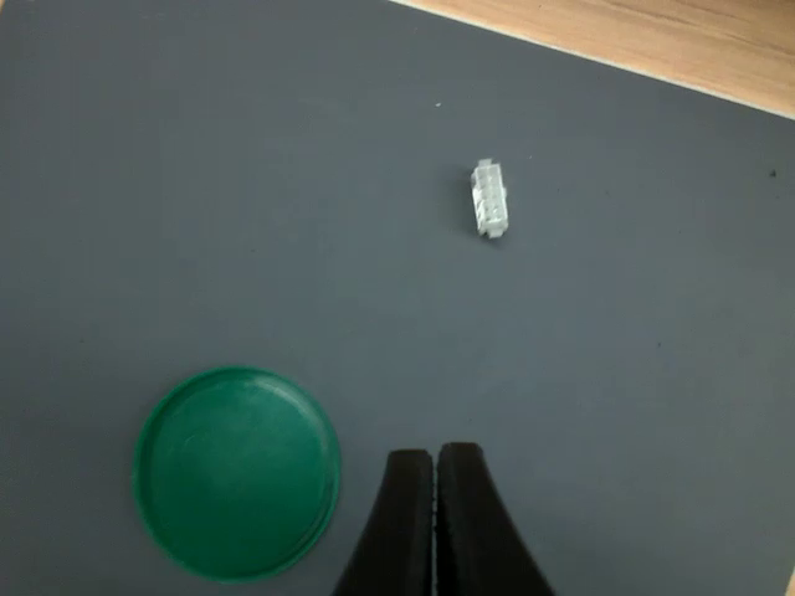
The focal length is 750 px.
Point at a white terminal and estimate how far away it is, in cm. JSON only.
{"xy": [490, 193], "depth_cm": 30.7}
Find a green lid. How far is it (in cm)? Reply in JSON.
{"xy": [236, 471], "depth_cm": 32.4}
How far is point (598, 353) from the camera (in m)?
0.314
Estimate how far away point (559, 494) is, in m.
0.311
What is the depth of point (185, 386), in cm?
33.0
